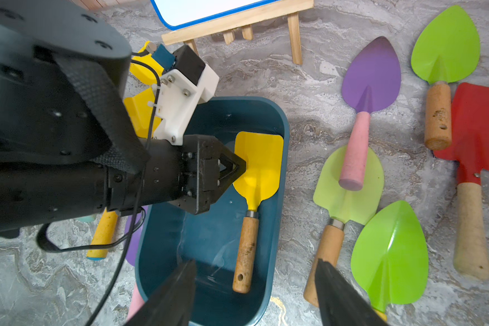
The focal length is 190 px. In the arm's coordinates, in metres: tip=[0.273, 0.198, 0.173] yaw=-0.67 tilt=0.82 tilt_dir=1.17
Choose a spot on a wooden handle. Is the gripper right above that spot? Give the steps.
Wooden handle: pixel (471, 258)
Going straight down, the gripper lands at: (291, 247)
Error right in the picture ≈ 0.161 m
Error up in the picture ≈ -0.001 m
Picture right, in the arm's axes = (cos(yaw), sin(yaw)) = (cos(-0.67), sin(-0.67)) = (0.784, -0.621)
Picture up, in the arm's axes = (-sin(yaw), cos(yaw)) = (0.621, 0.784)
Move = error right × picture right + error up × picture up = 0.161 × (0.784, -0.621) + (-0.001) × (0.621, 0.784) = (0.126, -0.101) m
Goal = tip + move = (0.273, 0.198) + (0.126, -0.101) = (0.399, 0.097) m
Distance to move = √(0.126² + (-0.101)²) = 0.161 m
Lined up (within 0.02 m)? 0.161 ≥ 0.02, so no
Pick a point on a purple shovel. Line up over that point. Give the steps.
Purple shovel: pixel (372, 80)
Going straight down, the gripper lands at: (291, 247)
Error right in the picture ≈ 0.127 m
Error up in the picture ≈ 0.212 m
Picture right, in the arm's axes = (cos(yaw), sin(yaw)) = (cos(-0.67), sin(-0.67)) = (0.784, -0.621)
Picture up, in the arm's axes = (-sin(yaw), cos(yaw)) = (0.621, 0.784)
Move = error right × picture right + error up × picture up = 0.127 × (0.784, -0.621) + 0.212 × (0.621, 0.784) = (0.231, 0.087) m
Goal = tip + move = (0.273, 0.198) + (0.231, 0.087) = (0.504, 0.285) m
Distance to move = √(0.231² + 0.087²) = 0.247 m
Already lined up (within 0.02 m)? 0.247 ≥ 0.02, so no
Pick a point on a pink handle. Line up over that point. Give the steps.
Pink handle: pixel (354, 168)
Going straight down, the gripper lands at: (291, 247)
Error right in the picture ≈ 0.079 m
Error up in the picture ≈ 0.083 m
Picture right, in the arm's axes = (cos(yaw), sin(yaw)) = (cos(-0.67), sin(-0.67)) = (0.784, -0.621)
Picture up, in the arm's axes = (-sin(yaw), cos(yaw)) = (0.621, 0.784)
Move = error right × picture right + error up × picture up = 0.079 × (0.784, -0.621) + 0.083 × (0.621, 0.784) = (0.113, 0.016) m
Goal = tip + move = (0.273, 0.198) + (0.113, 0.016) = (0.386, 0.214) m
Distance to move = √(0.113² + 0.016²) = 0.114 m
Already lined up (within 0.02 m)? 0.114 ≥ 0.02, so no
